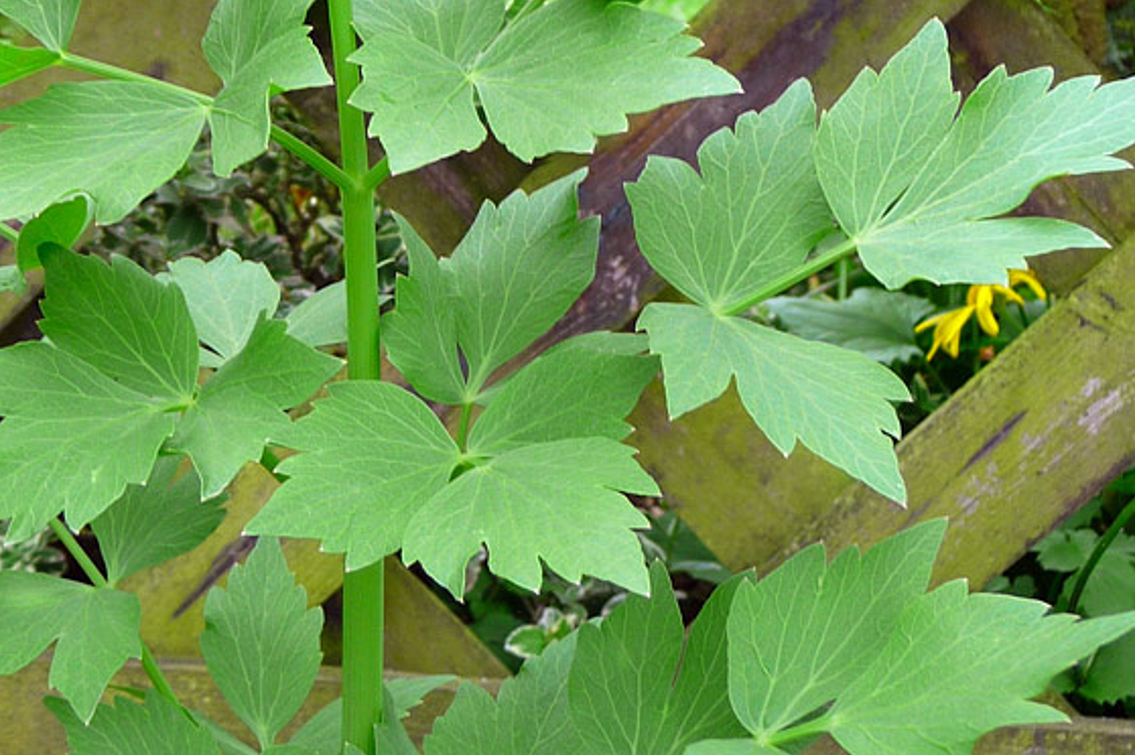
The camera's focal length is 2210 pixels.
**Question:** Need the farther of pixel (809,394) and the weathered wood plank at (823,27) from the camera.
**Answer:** the weathered wood plank at (823,27)

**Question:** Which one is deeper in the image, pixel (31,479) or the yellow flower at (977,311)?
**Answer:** the yellow flower at (977,311)

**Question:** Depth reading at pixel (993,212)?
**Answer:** 53.0 centimetres

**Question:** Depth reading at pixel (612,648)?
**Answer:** 55.4 centimetres

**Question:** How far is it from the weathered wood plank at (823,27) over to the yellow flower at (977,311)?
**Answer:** 20.6 centimetres

